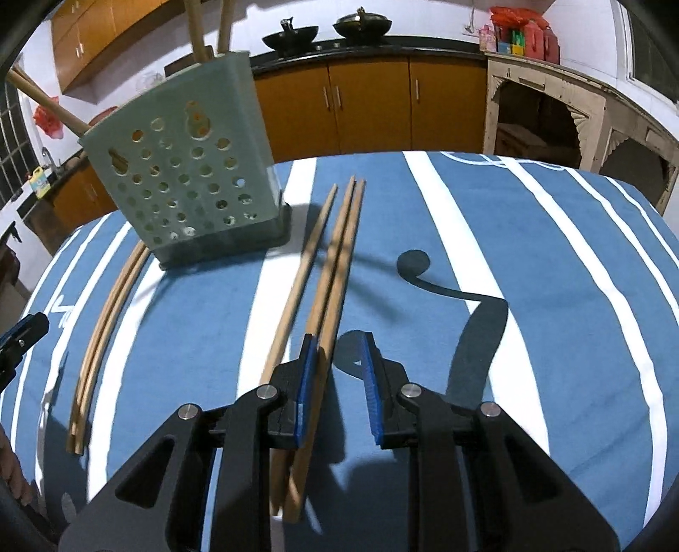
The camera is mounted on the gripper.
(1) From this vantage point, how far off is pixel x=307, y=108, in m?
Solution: Approx. 1.085 meters
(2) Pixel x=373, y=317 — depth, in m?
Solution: Approx. 0.147 meters
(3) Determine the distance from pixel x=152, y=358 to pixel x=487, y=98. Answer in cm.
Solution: Approx. 148.6 centimeters
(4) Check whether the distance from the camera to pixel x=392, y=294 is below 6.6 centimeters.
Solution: No
